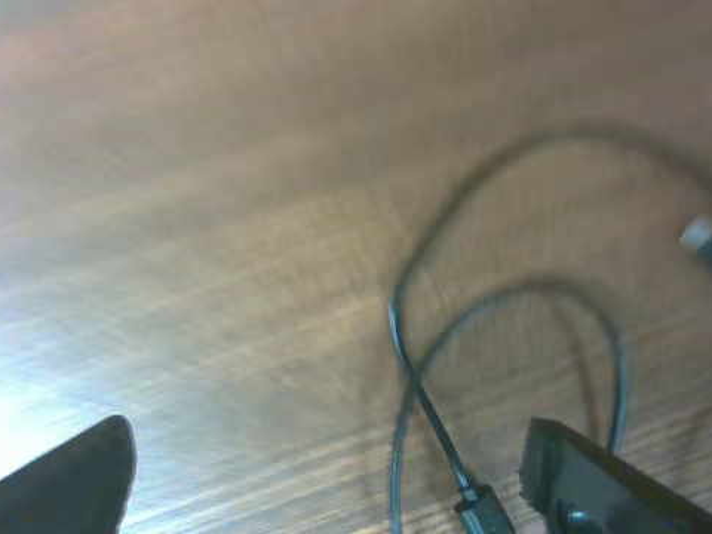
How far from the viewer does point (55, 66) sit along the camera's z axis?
210 mm

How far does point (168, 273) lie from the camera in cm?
18.6

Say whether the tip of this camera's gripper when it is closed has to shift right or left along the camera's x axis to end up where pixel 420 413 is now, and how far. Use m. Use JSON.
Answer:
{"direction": "right", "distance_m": 0.027}

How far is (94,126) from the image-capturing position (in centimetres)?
20.2

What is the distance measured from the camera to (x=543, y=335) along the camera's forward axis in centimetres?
18.0

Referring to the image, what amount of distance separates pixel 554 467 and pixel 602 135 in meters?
0.160

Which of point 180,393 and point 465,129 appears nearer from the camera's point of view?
point 180,393

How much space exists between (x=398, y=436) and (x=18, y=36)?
24.3 centimetres

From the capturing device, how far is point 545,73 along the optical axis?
210 millimetres

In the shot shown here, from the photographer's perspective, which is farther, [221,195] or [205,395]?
[221,195]

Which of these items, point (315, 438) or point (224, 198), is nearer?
point (315, 438)

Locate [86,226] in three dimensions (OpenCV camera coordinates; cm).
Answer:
(-11.0, -1.7, 19.1)

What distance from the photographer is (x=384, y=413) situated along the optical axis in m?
0.172

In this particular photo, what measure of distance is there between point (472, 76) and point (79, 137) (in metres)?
0.172

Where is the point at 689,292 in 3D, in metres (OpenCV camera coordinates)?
(0.125, 0.010, 0.184)

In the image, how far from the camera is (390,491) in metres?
0.165

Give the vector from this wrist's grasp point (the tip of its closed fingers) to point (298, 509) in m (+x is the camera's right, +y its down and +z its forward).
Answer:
(-0.016, 0.049, 0.069)

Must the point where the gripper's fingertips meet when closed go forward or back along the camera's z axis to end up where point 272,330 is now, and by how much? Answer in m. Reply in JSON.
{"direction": "forward", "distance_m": 0.085}

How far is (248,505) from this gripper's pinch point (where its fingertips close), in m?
0.090

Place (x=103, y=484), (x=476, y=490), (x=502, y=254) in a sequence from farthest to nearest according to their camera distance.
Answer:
(x=502, y=254) > (x=476, y=490) > (x=103, y=484)

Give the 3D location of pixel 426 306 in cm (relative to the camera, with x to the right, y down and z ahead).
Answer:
(2.6, 1.5, 18.3)

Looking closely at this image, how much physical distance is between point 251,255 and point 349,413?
0.230 ft

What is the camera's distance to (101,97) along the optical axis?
20.6 centimetres

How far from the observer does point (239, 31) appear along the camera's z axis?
21.5cm

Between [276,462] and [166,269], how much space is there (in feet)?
0.276

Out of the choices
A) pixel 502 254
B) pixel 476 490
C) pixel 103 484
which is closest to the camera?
pixel 103 484

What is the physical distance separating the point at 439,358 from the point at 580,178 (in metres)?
0.093
